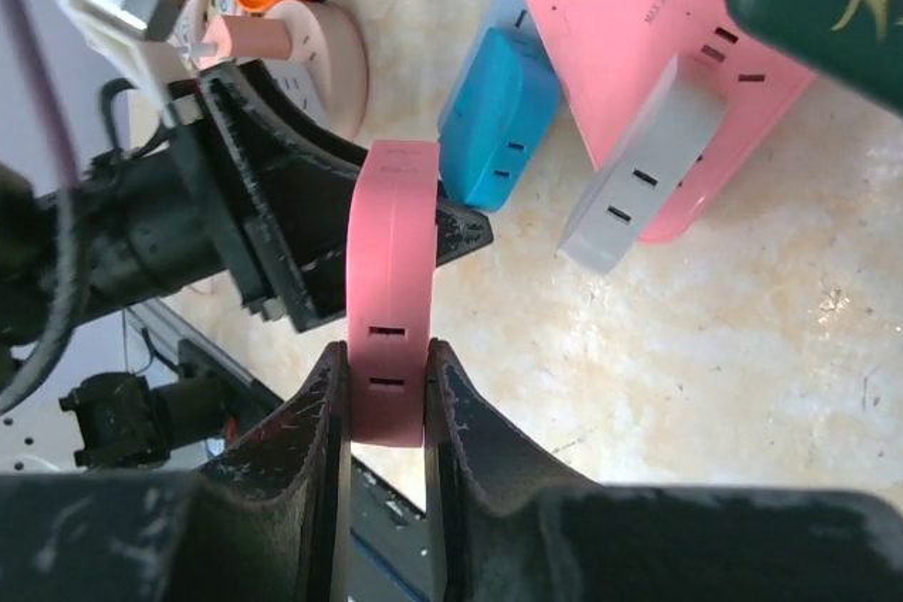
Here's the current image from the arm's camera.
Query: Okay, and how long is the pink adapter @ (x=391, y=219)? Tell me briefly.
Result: Best guess, 2.7in.
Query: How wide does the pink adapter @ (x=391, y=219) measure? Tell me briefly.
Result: 0.6in, roughly.
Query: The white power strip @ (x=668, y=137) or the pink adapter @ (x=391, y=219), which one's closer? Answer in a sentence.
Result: The pink adapter is closer.
